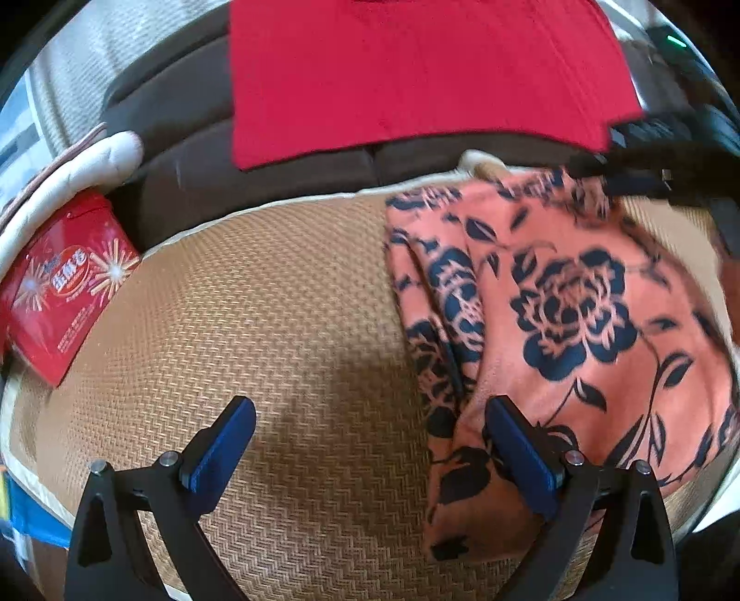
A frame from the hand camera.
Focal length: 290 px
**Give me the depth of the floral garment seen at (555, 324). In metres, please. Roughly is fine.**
Roughly 0.11 metres.

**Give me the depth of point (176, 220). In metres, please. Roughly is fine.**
Roughly 0.42 metres.

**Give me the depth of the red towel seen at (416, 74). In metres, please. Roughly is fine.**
Roughly 0.32 metres.

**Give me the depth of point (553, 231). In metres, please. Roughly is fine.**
Roughly 0.14 metres.

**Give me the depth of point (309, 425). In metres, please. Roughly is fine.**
Roughly 0.16 metres.

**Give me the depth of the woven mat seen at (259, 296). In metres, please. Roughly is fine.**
Roughly 0.24 metres.

